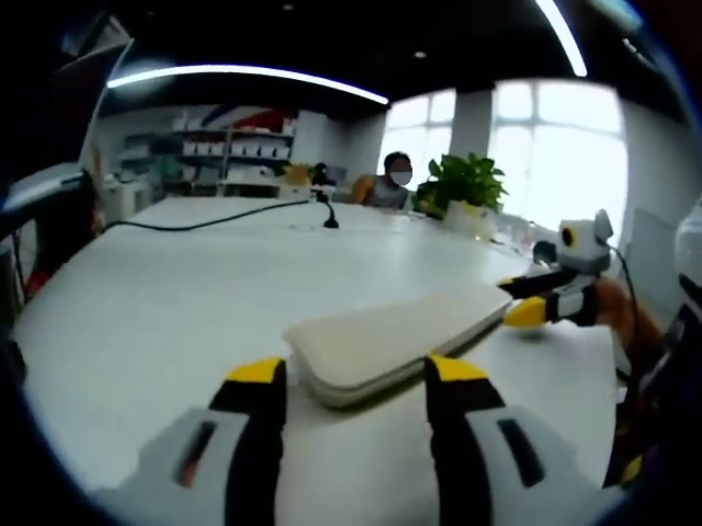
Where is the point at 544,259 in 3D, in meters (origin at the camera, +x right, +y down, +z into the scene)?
(0.615, -0.004, 0.571)

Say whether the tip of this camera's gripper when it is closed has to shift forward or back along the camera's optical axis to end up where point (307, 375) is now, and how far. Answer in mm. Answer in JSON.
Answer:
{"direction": "back", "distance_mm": 23}

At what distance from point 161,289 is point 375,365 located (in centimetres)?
20.6

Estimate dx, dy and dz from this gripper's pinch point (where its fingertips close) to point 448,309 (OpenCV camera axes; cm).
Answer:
(7.6, -1.1, 4.9)

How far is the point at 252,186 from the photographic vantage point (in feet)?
9.076

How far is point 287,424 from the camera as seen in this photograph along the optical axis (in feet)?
0.282

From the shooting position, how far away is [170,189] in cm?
332.7

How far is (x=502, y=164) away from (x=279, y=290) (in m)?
2.831

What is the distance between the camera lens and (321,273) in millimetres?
272

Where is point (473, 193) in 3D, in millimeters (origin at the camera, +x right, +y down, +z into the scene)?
(497, -288, 869)

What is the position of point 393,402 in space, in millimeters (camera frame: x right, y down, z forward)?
(20, 80, 111)

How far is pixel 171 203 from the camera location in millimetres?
583

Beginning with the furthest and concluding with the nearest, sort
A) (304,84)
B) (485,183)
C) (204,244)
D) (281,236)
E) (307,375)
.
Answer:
1. (304,84)
2. (485,183)
3. (281,236)
4. (204,244)
5. (307,375)

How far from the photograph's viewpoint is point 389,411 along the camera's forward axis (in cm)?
10.5

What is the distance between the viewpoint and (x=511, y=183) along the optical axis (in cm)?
205.2

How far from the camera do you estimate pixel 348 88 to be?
121.52 inches

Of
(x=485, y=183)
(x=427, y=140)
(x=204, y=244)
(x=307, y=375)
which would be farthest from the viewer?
(x=427, y=140)

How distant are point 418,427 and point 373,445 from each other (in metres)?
0.027

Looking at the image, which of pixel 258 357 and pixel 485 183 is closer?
pixel 258 357

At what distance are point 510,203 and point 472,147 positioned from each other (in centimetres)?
91.2

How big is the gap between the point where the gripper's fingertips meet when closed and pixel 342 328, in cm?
1.4

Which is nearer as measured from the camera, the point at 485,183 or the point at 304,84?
the point at 485,183

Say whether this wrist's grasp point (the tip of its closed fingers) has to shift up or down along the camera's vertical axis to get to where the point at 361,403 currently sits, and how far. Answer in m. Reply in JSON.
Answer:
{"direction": "down", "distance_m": 0.028}

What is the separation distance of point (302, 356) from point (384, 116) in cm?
487.9

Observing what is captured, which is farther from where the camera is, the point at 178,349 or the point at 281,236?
the point at 281,236

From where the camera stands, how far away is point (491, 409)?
60mm

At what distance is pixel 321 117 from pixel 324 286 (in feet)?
18.288
